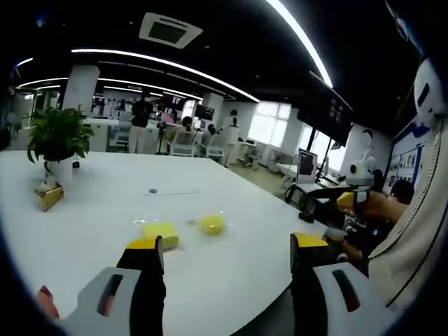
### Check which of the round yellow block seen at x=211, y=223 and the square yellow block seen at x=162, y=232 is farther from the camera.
Looks like the round yellow block.

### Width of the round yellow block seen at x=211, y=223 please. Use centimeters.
I'd put it at 8 centimetres.

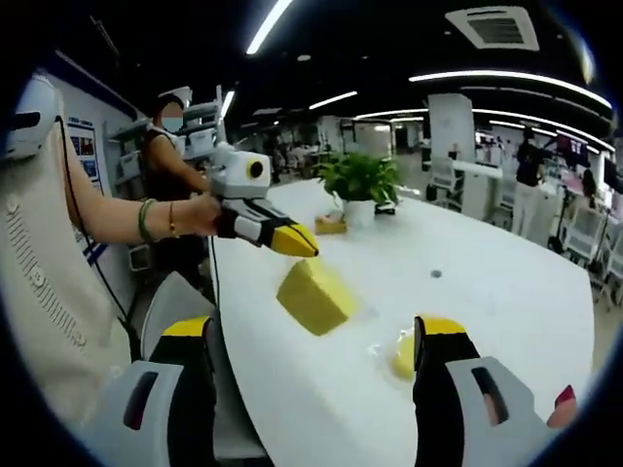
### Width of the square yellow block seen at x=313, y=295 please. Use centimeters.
I'd put it at 9 centimetres.

